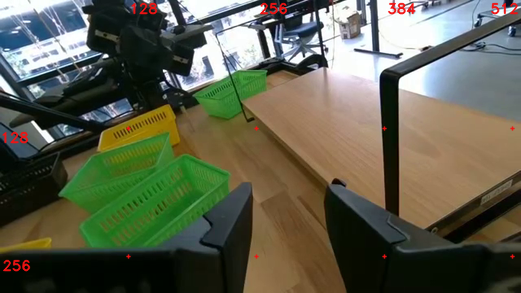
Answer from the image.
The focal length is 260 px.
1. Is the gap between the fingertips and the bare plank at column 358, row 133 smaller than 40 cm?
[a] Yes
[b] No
[a] Yes
